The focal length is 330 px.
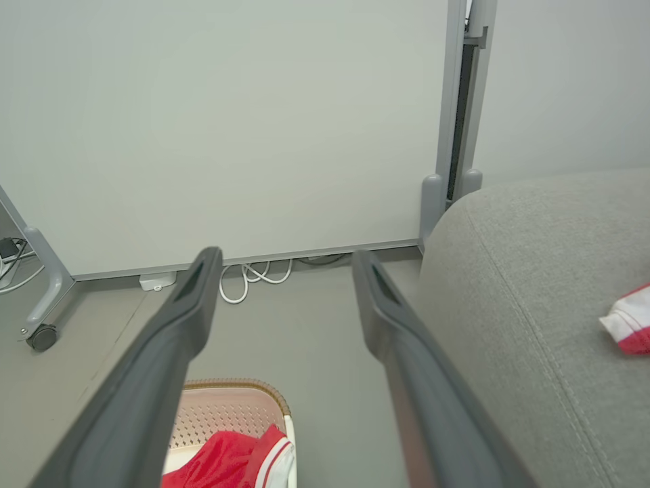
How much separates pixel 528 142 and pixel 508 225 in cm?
41.1

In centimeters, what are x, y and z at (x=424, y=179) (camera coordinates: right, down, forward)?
(20.8, -13.6, 71.9)

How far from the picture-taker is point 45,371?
26.49 inches

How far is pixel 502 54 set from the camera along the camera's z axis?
58.3 centimetres

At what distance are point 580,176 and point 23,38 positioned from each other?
894 mm

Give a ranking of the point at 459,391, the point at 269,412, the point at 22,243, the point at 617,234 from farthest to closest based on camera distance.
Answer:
1. the point at 22,243
2. the point at 269,412
3. the point at 617,234
4. the point at 459,391

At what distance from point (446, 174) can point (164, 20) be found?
602mm

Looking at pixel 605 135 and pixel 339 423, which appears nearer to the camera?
pixel 339 423

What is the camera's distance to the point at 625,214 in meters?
0.338

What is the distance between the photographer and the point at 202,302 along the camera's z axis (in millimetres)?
81

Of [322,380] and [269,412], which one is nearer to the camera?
[269,412]

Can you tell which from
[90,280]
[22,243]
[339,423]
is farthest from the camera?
[22,243]

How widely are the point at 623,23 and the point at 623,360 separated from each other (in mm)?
618

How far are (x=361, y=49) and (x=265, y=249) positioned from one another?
1.536 feet

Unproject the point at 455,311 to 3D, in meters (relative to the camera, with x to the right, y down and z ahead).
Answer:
(0.140, 0.073, 0.374)

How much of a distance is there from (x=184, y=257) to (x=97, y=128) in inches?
13.51

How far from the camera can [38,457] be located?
517mm

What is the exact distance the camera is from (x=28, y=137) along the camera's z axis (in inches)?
23.78

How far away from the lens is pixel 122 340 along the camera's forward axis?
72.5 cm

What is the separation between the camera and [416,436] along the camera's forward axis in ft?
0.206

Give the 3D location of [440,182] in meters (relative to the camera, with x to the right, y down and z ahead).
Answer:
(0.240, -0.129, 0.721)

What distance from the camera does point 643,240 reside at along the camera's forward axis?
0.995ft

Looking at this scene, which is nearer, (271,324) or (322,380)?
(322,380)
